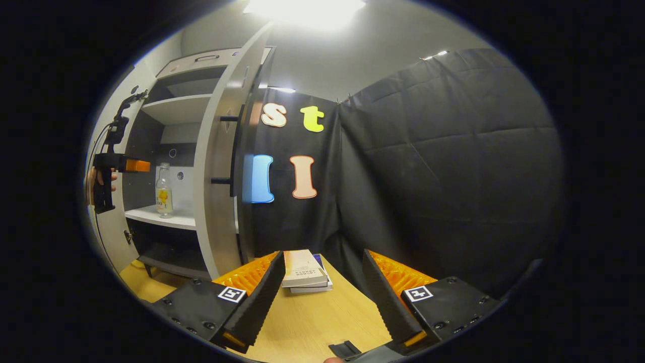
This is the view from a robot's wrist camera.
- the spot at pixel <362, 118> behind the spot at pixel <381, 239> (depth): 7.1 inches.
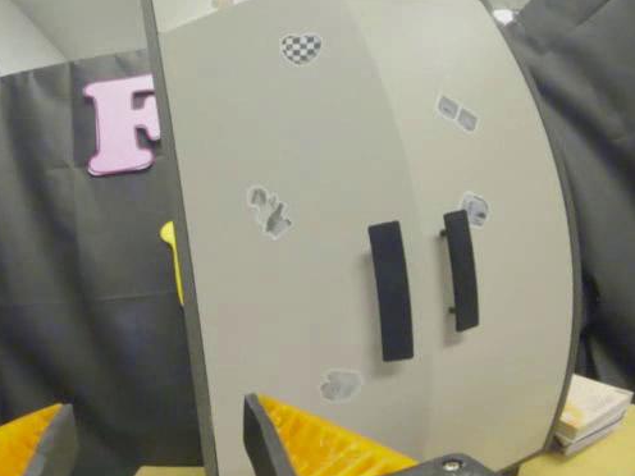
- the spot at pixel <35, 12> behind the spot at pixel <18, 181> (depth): 44.8 inches.
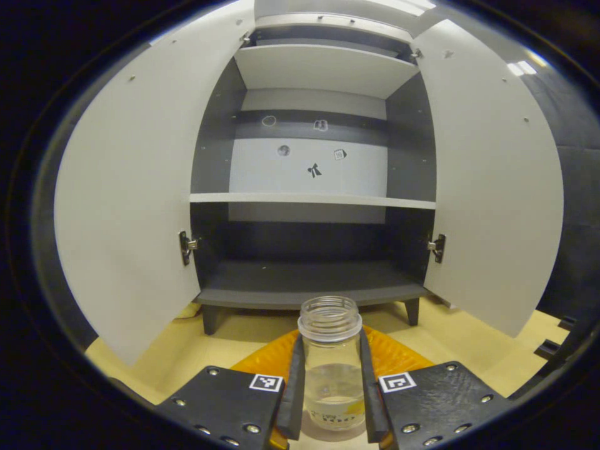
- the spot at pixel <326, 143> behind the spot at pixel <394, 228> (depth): 3.0 inches.
